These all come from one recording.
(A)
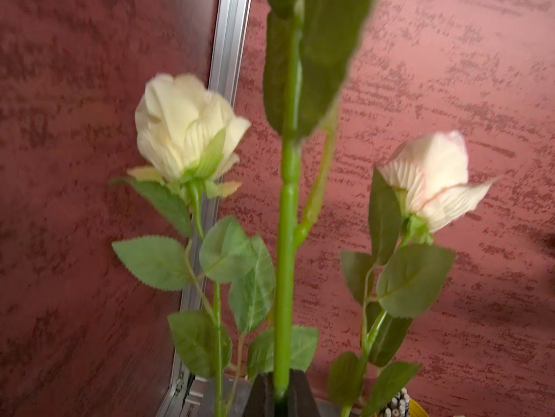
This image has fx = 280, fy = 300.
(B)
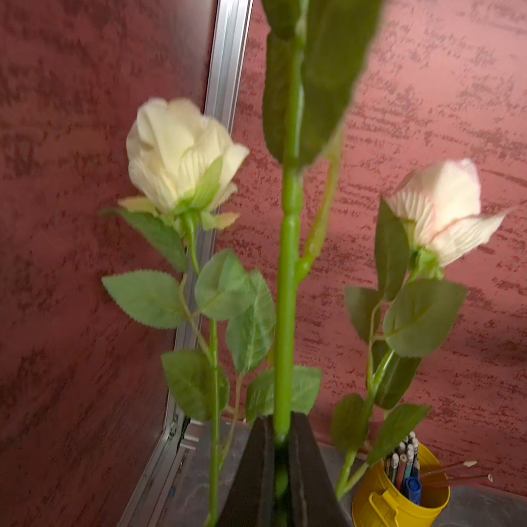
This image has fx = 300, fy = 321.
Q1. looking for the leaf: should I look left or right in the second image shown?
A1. left

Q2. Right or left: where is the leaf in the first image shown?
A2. left

